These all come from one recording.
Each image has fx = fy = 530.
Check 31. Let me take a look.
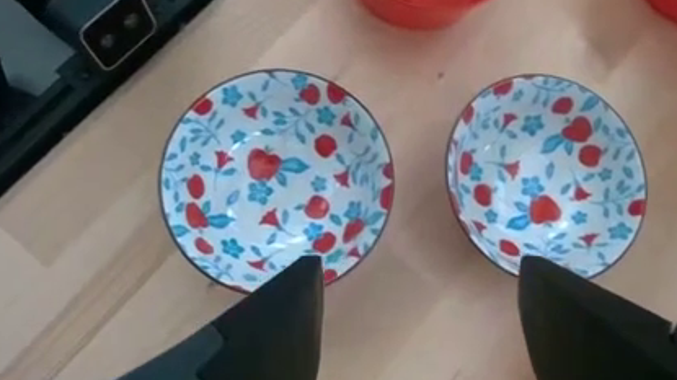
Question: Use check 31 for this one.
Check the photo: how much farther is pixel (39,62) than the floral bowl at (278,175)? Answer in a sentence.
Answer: Pixel (39,62) is farther from the camera than the floral bowl at (278,175) by 90.6 cm.

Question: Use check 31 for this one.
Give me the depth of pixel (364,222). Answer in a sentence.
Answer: The distance from the camera to pixel (364,222) is 29.0 cm.

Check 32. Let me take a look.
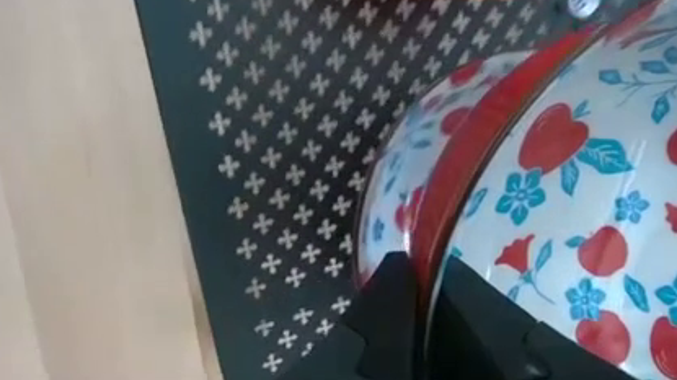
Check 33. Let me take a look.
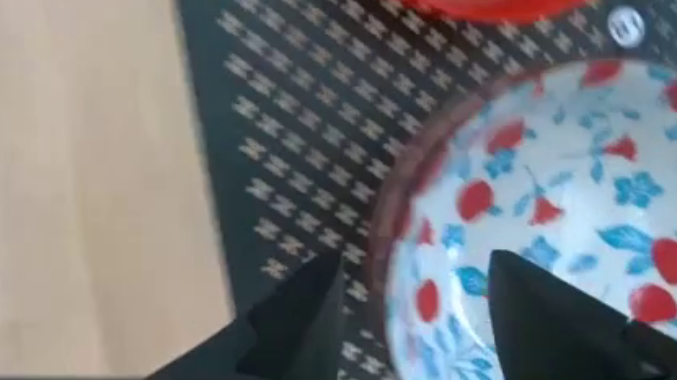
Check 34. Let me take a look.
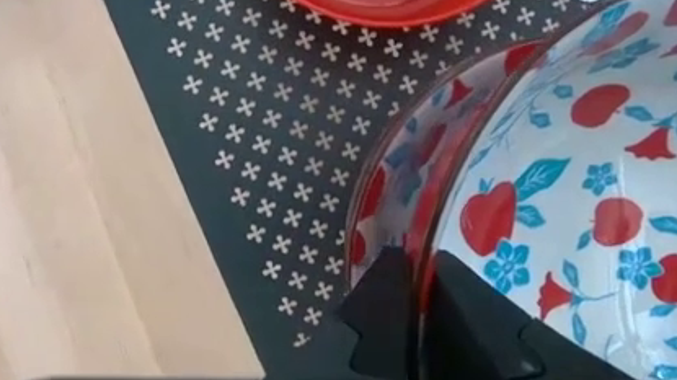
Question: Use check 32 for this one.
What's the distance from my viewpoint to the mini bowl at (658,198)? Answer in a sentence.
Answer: Along the camera's viewing axis, the mini bowl at (658,198) is 14.5 cm out.

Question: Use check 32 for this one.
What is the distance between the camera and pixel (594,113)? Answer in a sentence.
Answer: The depth at pixel (594,113) is 13.1 cm.

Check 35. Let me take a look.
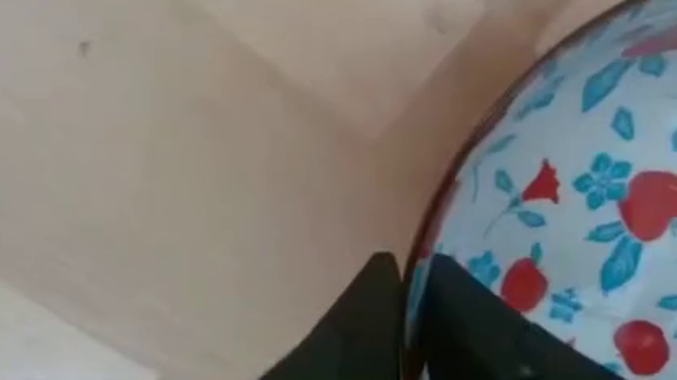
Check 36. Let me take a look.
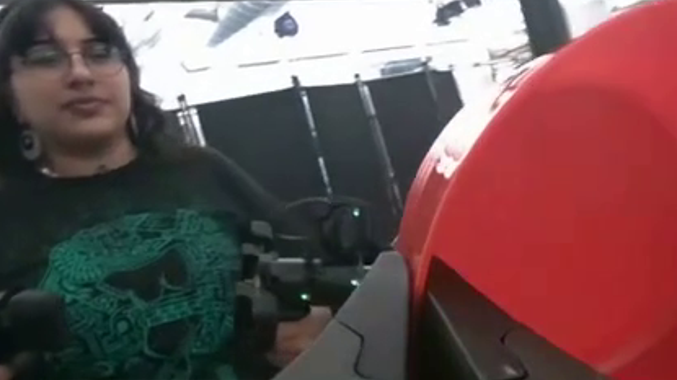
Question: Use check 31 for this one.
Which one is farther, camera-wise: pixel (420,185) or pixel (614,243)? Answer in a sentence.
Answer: Looking at pixel (420,185) and pixel (614,243), the one further back is pixel (420,185).

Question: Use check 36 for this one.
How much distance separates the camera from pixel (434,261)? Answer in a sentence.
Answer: The picture puts pixel (434,261) at a depth of 9.6 cm.

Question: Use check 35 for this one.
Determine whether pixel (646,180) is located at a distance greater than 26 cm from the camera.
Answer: No.

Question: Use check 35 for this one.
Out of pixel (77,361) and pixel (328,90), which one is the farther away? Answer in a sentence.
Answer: Between pixel (328,90) and pixel (77,361), the one that lies farther from the camera is pixel (77,361).

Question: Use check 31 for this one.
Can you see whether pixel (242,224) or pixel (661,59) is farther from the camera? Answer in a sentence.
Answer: For pixel (242,224) versus pixel (661,59), the deeper object is pixel (661,59).

